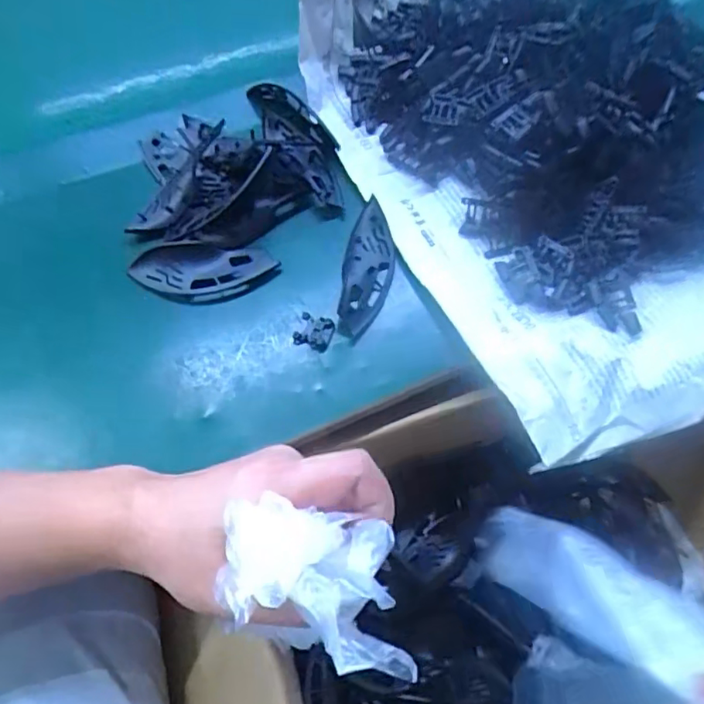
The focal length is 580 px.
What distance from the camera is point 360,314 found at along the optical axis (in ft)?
1.306

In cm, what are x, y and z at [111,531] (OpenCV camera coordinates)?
(-12.1, 9.1, 29.0)

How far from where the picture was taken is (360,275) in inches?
16.03

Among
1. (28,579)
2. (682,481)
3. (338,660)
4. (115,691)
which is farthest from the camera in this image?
(682,481)

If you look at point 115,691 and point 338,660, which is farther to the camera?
point 115,691

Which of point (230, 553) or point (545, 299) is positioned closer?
point (230, 553)

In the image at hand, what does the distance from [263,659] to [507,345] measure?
0.242m

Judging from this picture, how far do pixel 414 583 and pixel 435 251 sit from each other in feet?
0.842

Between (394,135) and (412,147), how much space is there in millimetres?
21

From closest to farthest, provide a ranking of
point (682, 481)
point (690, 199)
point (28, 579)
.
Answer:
point (28, 579)
point (690, 199)
point (682, 481)

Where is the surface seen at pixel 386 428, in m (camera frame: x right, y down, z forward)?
(0.023, 0.052, 0.392)

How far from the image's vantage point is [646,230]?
1.368ft

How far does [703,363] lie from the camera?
37.8cm

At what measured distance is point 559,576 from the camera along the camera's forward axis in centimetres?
30.7

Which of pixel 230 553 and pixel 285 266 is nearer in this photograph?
pixel 230 553

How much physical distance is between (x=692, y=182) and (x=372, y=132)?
24.9 cm

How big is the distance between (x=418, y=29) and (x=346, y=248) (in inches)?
9.47

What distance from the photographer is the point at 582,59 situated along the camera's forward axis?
0.452m

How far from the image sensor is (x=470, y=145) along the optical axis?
1.445 feet

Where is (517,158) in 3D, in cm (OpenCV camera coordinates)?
(12.4, -14.5, 43.1)

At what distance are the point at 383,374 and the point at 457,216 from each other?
138 mm

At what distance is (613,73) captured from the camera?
44.2 centimetres

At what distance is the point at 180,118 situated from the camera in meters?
0.458
